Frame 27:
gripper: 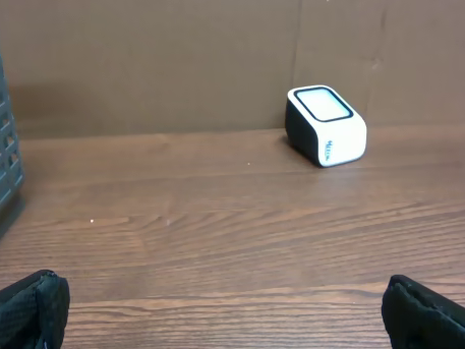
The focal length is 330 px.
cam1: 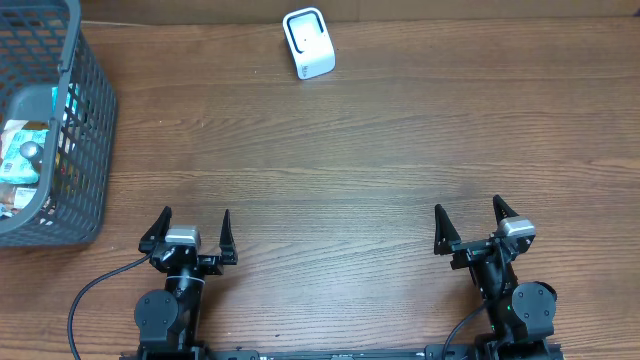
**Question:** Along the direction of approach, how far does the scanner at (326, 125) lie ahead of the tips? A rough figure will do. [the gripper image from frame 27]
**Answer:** 390 millimeters.

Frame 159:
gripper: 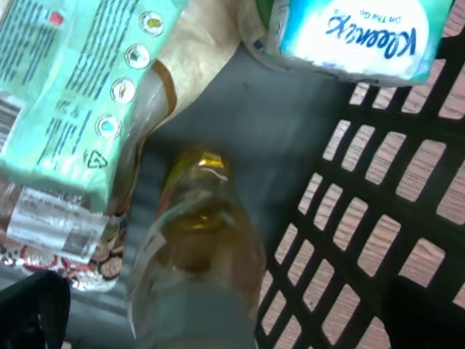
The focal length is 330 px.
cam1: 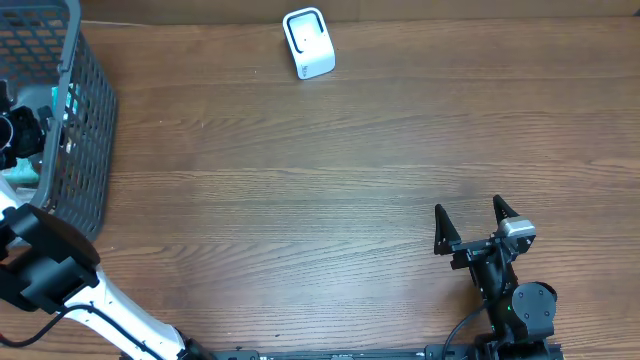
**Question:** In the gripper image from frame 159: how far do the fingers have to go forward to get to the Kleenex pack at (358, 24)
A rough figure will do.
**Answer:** 41 millimeters.

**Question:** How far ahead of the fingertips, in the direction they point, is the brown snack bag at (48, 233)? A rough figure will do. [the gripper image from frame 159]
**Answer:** 87 millimeters.

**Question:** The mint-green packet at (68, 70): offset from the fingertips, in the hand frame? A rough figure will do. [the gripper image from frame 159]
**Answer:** Left: 74 millimeters; up: 46 millimeters; forward: 95 millimeters.

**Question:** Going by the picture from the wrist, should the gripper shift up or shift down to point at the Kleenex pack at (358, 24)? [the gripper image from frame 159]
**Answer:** Up.

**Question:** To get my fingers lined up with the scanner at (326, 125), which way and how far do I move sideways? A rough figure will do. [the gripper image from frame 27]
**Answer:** Right: 151 millimeters.

